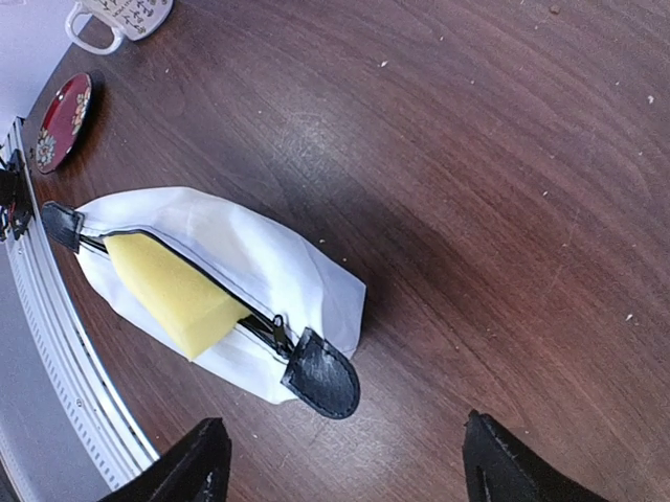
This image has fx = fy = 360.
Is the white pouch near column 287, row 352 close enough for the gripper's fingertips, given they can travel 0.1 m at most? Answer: yep
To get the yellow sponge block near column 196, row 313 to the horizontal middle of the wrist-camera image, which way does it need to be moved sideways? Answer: right
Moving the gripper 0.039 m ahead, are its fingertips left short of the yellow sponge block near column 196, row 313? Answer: yep
